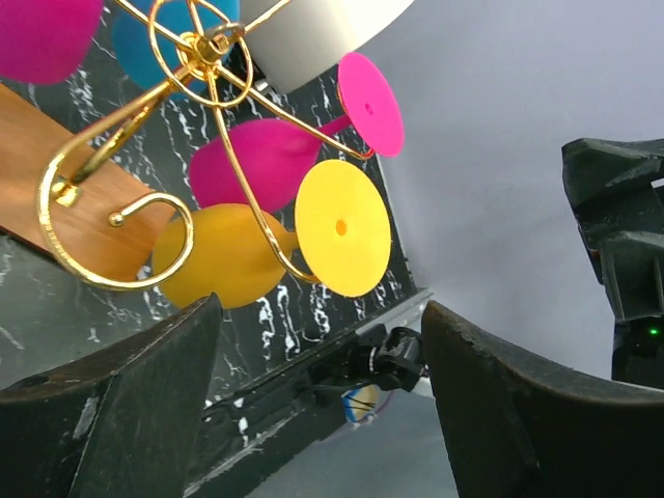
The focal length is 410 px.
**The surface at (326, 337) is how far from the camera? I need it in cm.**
Approximately 66.2 cm.

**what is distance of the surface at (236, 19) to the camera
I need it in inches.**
I'd estimate 11.5 in.

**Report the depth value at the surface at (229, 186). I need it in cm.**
Roughly 32.1 cm.

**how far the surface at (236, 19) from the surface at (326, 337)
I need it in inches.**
Best guess: 19.1 in.

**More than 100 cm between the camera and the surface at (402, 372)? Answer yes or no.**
No.

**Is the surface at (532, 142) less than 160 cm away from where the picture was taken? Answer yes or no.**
Yes.

